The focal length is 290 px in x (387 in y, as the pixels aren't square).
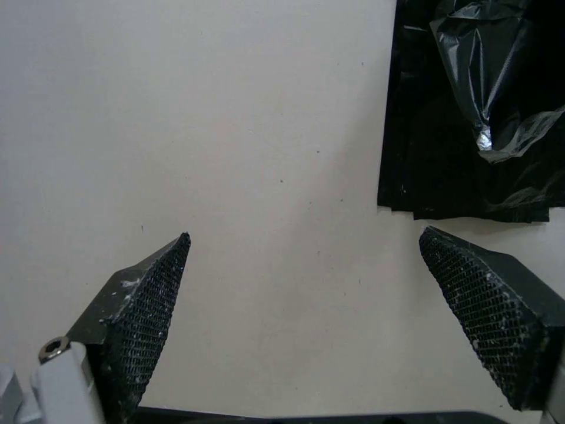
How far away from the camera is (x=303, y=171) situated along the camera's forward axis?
1.645 feet

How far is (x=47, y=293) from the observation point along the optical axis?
0.577 meters

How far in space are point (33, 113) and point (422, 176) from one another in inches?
27.13

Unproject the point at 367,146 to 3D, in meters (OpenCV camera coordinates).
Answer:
(0.146, -0.088, 0.485)

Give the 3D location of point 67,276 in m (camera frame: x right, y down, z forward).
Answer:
(-0.425, 0.091, 0.569)

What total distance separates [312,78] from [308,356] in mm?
388

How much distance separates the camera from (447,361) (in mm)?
544

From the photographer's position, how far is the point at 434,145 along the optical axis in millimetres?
463

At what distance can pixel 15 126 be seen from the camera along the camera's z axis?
1.713 ft

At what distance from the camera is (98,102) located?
19.91 inches

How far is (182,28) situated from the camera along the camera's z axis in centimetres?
47.3

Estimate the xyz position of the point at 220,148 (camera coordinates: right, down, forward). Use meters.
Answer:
(-0.106, -0.088, 0.505)

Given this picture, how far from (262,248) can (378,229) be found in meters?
0.211

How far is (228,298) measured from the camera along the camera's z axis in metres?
0.553

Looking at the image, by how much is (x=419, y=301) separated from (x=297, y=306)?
225 mm

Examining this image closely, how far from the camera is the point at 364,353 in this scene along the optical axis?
21.82 inches

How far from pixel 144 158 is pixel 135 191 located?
5.1 centimetres

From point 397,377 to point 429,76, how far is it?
1.364ft
